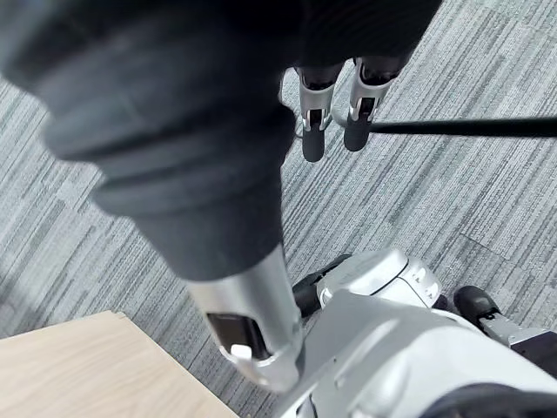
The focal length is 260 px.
Prompt: depth of point <419, 167>
Give it in cm.
Response: 56.6cm

Prompt: Find which of point <40, 302> and point <427, 73> lies farther from the camera.
Response: point <40, 302>

Prompt: So how far away from us is point <500, 266> in this picture? Give it in cm.
Response: 52.0cm

Prompt: How far does the camera sit from point <406, 381>? Give it in cm.
Response: 12.1cm

Prompt: So how far is point <22, 133> from point <406, 381>? Give it in cm.
Response: 100.2cm

